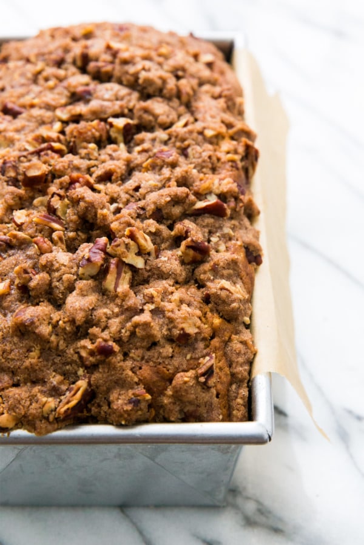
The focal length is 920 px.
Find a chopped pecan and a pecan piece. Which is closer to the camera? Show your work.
Chopped pecan: pixel (48, 148), depth ≈ 35.4 cm
Pecan piece: pixel (75, 399), depth ≈ 30.2 cm
Depths: 30.2 < 35.4
Closer to the camera: pecan piece
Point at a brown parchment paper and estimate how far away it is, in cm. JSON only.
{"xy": [272, 231], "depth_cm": 38.6}
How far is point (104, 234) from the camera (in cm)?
33.2
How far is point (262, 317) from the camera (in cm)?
33.3
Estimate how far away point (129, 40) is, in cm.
40.4
